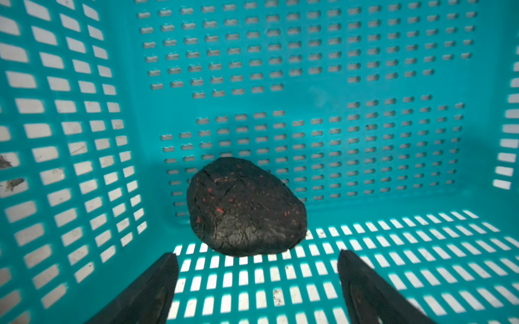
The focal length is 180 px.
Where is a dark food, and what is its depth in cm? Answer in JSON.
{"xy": [247, 213], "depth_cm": 11.2}
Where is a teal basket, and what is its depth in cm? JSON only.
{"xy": [365, 97], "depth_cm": 14.6}
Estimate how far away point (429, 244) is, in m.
0.138
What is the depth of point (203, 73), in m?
0.137
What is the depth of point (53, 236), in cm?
8.7
